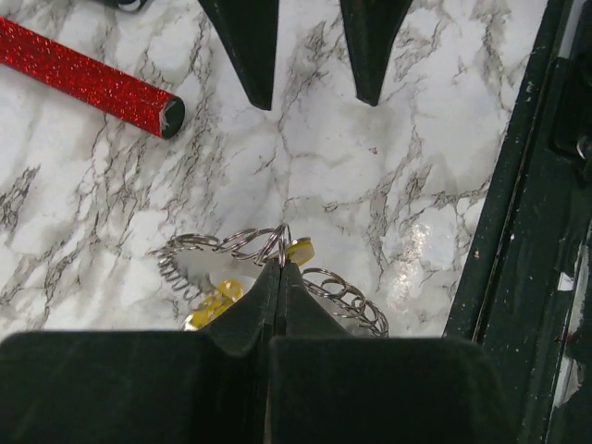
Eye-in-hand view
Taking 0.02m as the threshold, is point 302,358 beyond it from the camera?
Yes.
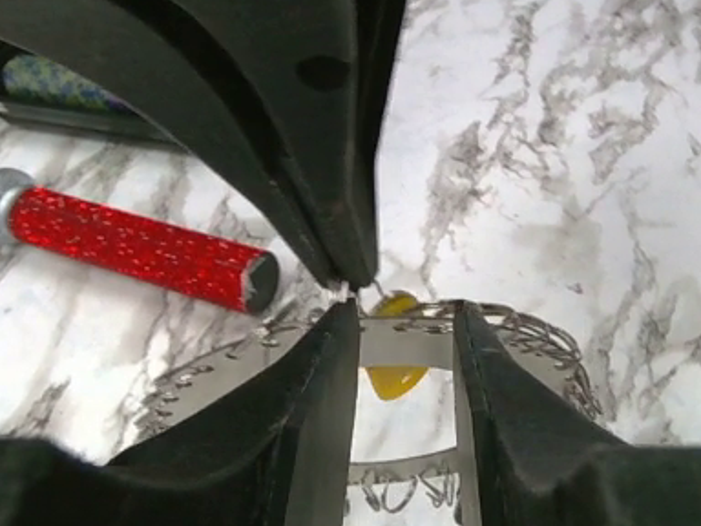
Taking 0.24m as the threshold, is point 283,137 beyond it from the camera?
No.
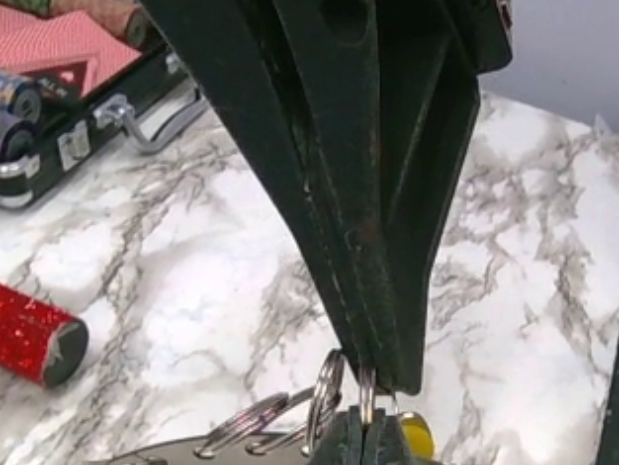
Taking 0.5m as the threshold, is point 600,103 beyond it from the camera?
Yes.
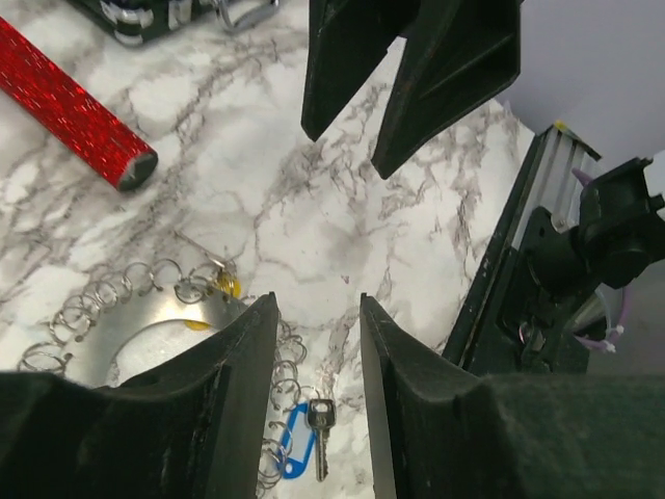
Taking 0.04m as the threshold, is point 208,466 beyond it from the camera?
Yes.
